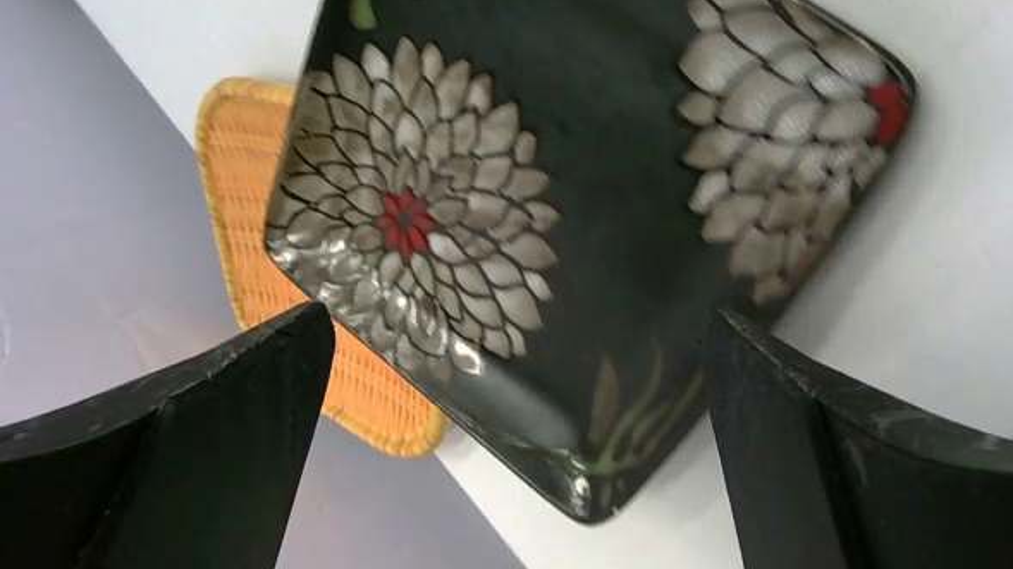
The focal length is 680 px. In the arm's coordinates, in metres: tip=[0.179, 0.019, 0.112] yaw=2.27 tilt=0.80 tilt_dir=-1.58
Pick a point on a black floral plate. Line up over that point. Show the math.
Black floral plate: at (575, 136)
Going straight down, the gripper lands at: (692, 215)
Gap right in the picture ≈ -0.044 m
Gap up in the picture ≈ 0.019 m
Picture right, in the arm's axes = (cos(yaw), sin(yaw)) = (cos(2.27), sin(2.27)) = (-0.644, 0.765)
Picture up, in the arm's axes = (-sin(yaw), cos(yaw)) = (-0.765, -0.644)
Move = gap right × picture right + gap up × picture up = -0.044 × (-0.644, 0.765) + 0.019 × (-0.765, -0.644) = (0.014, -0.046) m
Goal = tip + move = (0.179, 0.019) + (0.014, -0.046) = (0.193, -0.027) m
Length of the move = √(0.014² + (-0.046)²) = 0.048 m
Lined up already (within 0.02 m)? 0.048 ≥ 0.02, so no
